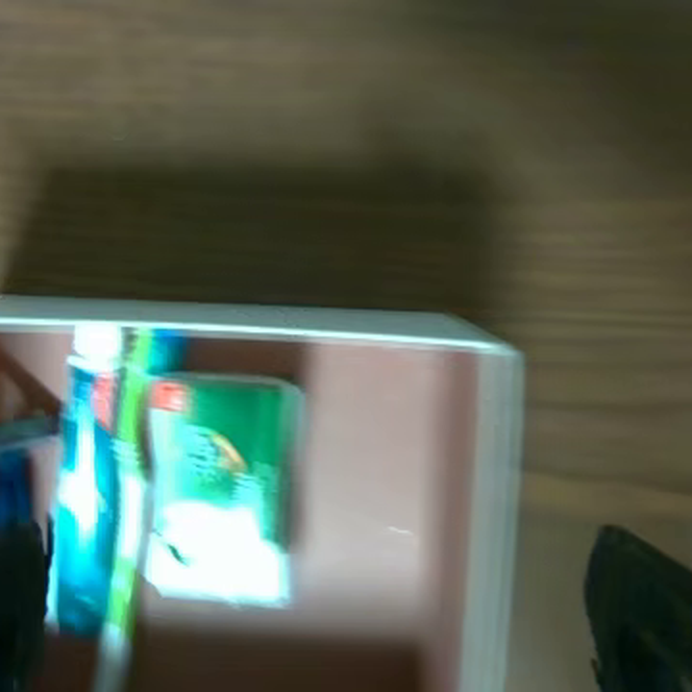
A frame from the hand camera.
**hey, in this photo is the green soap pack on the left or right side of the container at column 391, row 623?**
Left.

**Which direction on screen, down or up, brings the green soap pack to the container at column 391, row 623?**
Down.

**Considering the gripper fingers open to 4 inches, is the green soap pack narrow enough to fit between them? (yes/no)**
Yes.

